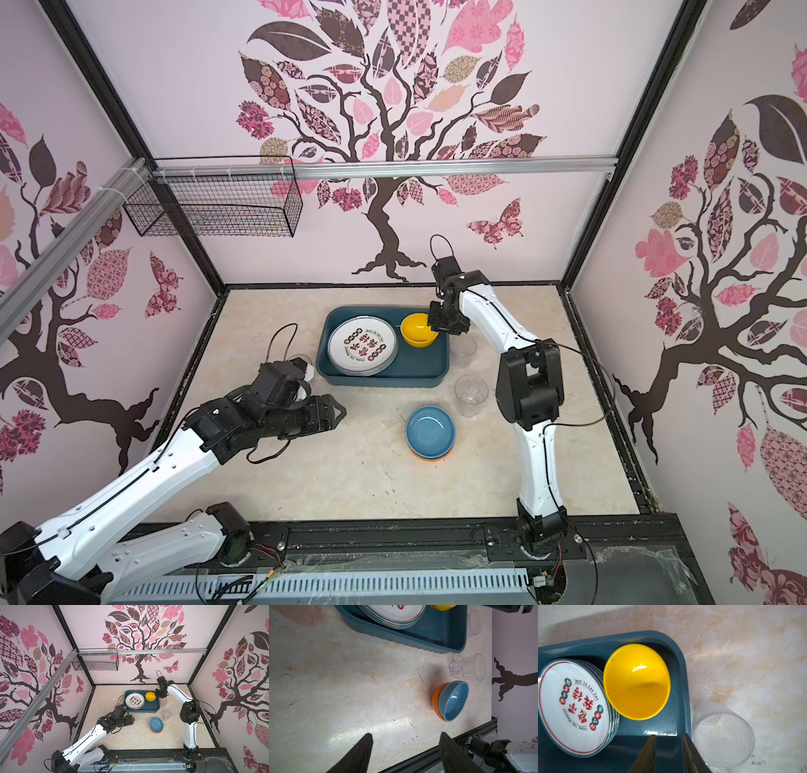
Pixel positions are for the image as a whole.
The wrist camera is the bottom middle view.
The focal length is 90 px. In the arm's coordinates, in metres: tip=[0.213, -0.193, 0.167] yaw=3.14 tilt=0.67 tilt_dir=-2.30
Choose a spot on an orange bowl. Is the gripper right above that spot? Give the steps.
Orange bowl: at (435, 701)
Going straight down, the gripper lands at: (373, 707)
Offset right in the picture ~ 0.164 m
Offset up in the picture ~ 0.010 m
Picture right, in the arm's axes = (cos(yaw), sin(yaw)) = (cos(3.14), sin(3.14)) = (-1.000, 0.002)
Picture up, in the arm's axes = (-sin(yaw), cos(yaw)) = (-0.002, -1.000)
Move = offset right * picture right + offset up * picture up = 0.164 * (-1.000, 0.002) + 0.010 * (-0.002, -1.000) = (-0.164, -0.010) m
New position = tip + move = (0.213, -0.193) + (-0.164, -0.010) = (0.049, -0.203) m
Distance to move = sqrt((-0.164)**2 + (-0.010)**2) = 0.164 m
Lined up (within 0.02 m)? 0.164 >= 0.02, so no
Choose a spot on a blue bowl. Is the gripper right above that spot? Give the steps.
Blue bowl: at (454, 701)
Going straight down, the gripper lands at: (373, 707)
Offset right in the picture ~ 0.252 m
Offset up in the picture ~ 0.004 m
Picture right, in the arm's axes = (cos(yaw), sin(yaw)) = (cos(3.14), sin(3.14)) = (-1.000, 0.002)
Picture up, in the arm's axes = (-sin(yaw), cos(yaw)) = (-0.002, -1.000)
Move = offset right * picture right + offset up * picture up = 0.252 * (-1.000, 0.002) + 0.004 * (-0.002, -1.000) = (-0.252, -0.003) m
New position = tip + move = (0.213, -0.193) + (-0.252, -0.003) = (-0.039, -0.196) m
Distance to move = sqrt((-0.252)**2 + (-0.003)**2) = 0.252 m
Lined up (within 0.02 m)? 0.252 >= 0.02, so no
